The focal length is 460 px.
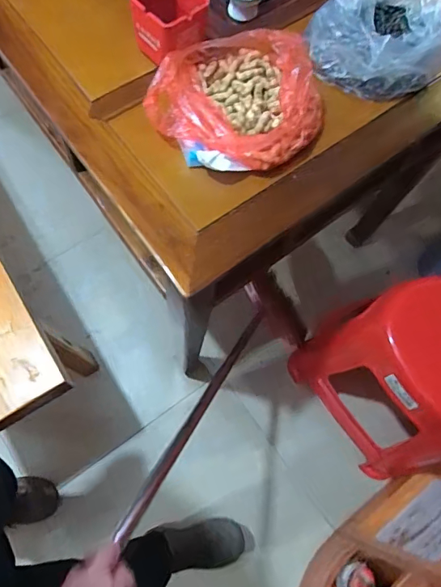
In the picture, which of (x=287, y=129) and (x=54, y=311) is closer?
(x=287, y=129)

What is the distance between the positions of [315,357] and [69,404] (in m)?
0.725

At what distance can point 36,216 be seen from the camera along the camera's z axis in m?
1.547

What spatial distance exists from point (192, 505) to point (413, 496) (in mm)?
575

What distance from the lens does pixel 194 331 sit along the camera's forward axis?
4.538ft

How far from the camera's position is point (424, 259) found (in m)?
1.510

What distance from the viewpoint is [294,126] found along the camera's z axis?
685 millimetres

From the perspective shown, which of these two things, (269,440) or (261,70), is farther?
(269,440)

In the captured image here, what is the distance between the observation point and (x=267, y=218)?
0.677 meters

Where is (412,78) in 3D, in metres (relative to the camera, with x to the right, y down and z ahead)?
(0.323, -0.365, 0.773)

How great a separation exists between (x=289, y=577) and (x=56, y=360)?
0.818 meters

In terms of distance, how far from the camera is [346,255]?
165.0 centimetres

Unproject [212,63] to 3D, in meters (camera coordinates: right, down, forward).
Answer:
(-0.014, -0.379, 0.735)

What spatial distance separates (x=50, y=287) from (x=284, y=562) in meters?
1.029

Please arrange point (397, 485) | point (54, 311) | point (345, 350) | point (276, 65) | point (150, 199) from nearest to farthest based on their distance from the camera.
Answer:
1. point (150, 199)
2. point (276, 65)
3. point (345, 350)
4. point (397, 485)
5. point (54, 311)

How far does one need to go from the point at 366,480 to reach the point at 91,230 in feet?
3.720

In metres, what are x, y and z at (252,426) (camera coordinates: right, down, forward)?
(0.088, 0.379, 1.323)

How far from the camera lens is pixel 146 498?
58.8 cm

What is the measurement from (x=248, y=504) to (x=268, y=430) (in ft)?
0.659

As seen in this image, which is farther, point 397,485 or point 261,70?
point 397,485

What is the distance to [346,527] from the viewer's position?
1239 millimetres

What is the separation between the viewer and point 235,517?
4.113 ft

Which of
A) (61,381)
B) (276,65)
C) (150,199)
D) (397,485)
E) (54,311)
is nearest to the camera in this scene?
(150,199)
